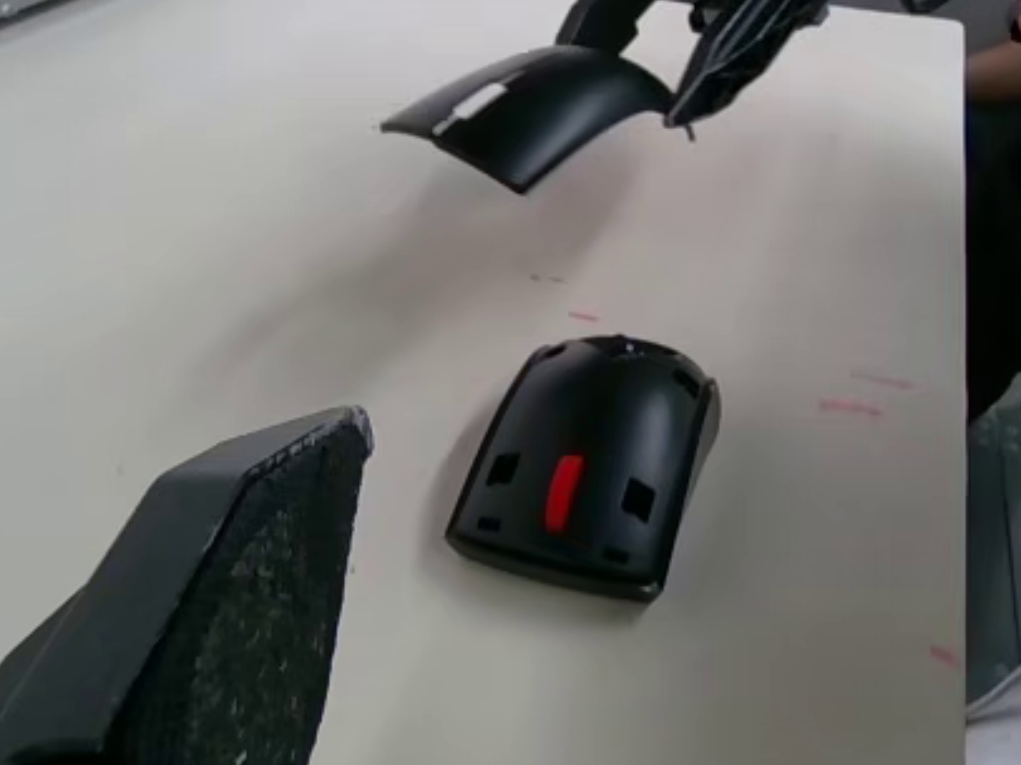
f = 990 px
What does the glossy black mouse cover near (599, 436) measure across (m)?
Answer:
0.057 metres
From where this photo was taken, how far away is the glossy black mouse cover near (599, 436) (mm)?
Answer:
260 millimetres
